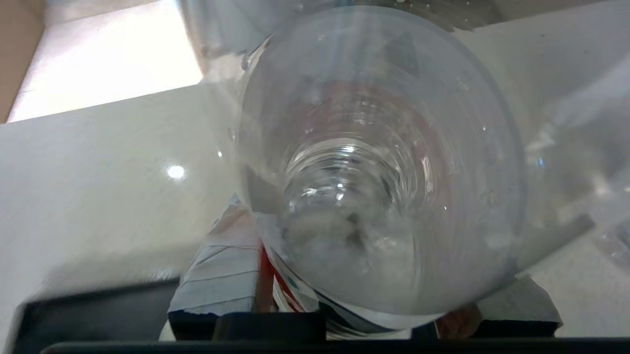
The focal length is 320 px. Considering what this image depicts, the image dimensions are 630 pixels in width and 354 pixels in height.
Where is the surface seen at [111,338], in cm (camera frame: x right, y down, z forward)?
(-17.2, 13.7, 26.5)

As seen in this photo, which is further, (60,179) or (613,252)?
(60,179)

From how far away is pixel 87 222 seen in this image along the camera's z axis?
0.339m

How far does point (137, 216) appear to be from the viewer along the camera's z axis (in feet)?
1.106

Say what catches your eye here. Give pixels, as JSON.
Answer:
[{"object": "held bottle", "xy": [379, 162]}]

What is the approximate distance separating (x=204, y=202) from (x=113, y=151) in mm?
138

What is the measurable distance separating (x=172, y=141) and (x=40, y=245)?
0.171 meters

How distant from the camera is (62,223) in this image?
0.341 metres

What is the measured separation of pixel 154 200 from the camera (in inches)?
13.54

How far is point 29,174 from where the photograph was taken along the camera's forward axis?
37.3 centimetres

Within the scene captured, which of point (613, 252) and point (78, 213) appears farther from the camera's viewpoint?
point (78, 213)

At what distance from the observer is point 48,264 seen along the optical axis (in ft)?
1.048

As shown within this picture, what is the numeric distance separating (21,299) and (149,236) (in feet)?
0.417

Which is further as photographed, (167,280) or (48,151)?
(48,151)

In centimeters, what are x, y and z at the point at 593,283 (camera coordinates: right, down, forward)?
(22.1, 8.5, 24.8)

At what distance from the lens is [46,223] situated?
0.342 meters

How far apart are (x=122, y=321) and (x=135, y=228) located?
3.74 inches

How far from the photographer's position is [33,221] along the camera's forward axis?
13.58 inches
